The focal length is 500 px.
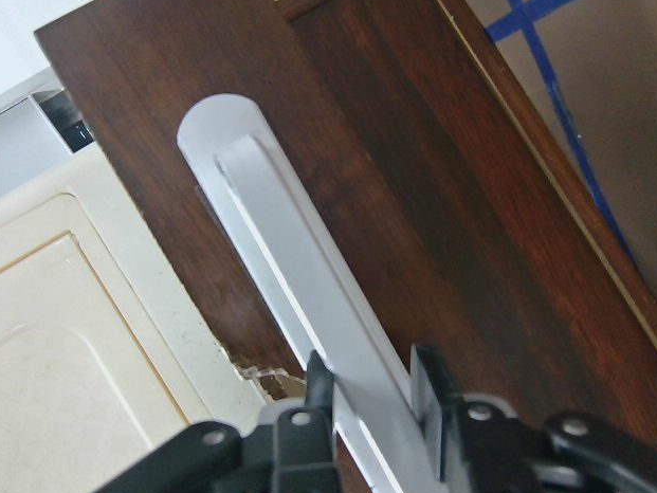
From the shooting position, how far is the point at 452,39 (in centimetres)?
26.7

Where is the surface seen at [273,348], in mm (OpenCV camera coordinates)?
(-18, 34, 164)

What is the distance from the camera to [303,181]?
0.536 ft

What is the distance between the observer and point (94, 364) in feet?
0.83

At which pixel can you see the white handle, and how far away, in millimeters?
(311, 277), 131 millimeters

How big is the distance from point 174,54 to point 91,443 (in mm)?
198

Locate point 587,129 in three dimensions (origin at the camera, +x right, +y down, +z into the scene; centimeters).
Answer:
(12.9, -5.8, 24.2)

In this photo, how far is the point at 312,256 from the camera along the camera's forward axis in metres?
0.13

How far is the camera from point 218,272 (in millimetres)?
161

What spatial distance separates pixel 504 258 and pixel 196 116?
0.18 meters

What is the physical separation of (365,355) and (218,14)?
11.9 cm

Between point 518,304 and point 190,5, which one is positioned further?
point 518,304

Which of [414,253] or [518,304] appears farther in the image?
[518,304]

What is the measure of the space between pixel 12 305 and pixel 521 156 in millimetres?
275

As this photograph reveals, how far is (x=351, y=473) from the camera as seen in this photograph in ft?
0.56

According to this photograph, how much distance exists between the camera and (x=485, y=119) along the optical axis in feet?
0.87

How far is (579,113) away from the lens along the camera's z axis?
24.1cm

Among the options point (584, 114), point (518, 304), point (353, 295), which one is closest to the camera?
point (353, 295)
